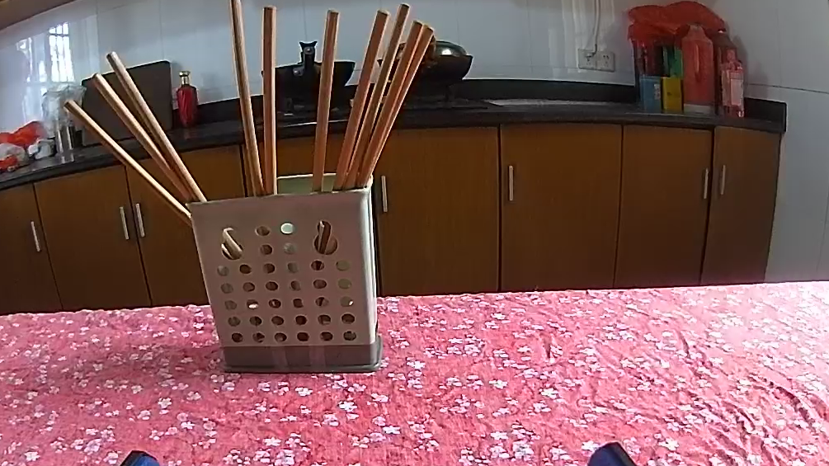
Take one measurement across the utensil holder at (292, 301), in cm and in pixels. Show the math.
Real size ≈ 12.9 cm
Opposite edges: (204, 282), (375, 270)
Size in pixels = √((375 - 204)² + (282 - 270)²) = 171 px
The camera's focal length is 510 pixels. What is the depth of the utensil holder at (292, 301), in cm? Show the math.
Distance = focal length · real size / size in pixels = 510 · 12.9 / 171 = 38.5 cm
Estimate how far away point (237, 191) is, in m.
1.435
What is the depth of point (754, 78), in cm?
146.2
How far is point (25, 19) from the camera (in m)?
1.605
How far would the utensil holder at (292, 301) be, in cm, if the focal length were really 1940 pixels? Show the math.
Distance = focal length · real size / size in pixels = 1940 · 12.9 / 171 = 146.4 cm
